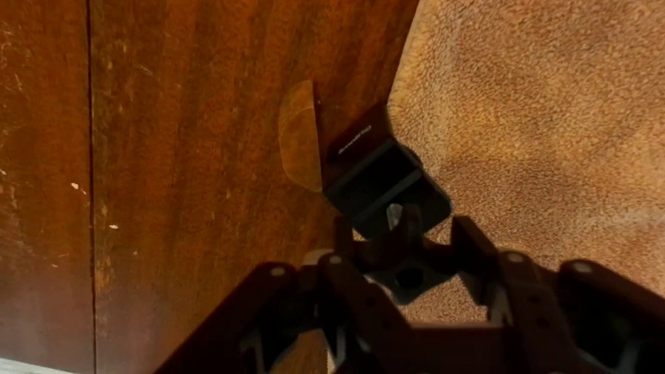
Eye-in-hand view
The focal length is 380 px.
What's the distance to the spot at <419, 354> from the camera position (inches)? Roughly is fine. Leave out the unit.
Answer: 3
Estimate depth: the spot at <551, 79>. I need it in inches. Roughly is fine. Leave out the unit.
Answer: 9
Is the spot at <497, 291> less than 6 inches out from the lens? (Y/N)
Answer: Y
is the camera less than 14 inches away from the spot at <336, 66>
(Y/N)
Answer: Y
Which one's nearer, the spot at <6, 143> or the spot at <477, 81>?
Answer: spot at <477, 81>
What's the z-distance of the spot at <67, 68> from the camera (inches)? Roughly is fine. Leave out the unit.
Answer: 9
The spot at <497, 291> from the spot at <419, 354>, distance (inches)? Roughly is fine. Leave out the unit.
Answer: 2
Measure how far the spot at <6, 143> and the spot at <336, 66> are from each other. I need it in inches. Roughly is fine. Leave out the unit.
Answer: 9
